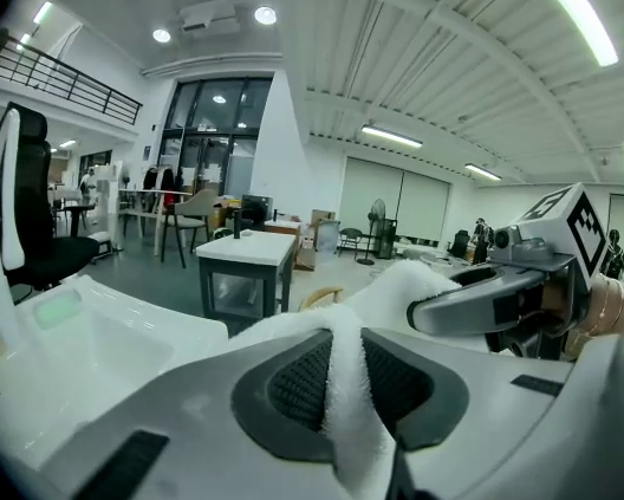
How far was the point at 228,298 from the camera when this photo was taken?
103.1 cm

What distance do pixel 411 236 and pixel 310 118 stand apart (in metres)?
4.160

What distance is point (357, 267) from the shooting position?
134.72 inches

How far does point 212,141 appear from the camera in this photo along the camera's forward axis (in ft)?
14.274

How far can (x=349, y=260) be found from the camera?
3.805m

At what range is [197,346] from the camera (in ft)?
0.831

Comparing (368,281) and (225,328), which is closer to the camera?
(225,328)

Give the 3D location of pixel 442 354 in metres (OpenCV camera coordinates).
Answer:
(0.054, 0.046, 0.058)

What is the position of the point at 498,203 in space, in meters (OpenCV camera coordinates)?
(5.387, -1.338, 3.447)

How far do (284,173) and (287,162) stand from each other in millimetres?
283

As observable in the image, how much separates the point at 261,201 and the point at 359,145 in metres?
2.875

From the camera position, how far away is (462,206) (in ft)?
14.439

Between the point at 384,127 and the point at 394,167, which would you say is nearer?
the point at 384,127

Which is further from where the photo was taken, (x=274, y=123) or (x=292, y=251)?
(x=274, y=123)

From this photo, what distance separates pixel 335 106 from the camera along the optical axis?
2354 millimetres

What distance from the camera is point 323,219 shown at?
4.071 meters

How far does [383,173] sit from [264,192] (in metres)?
3.208
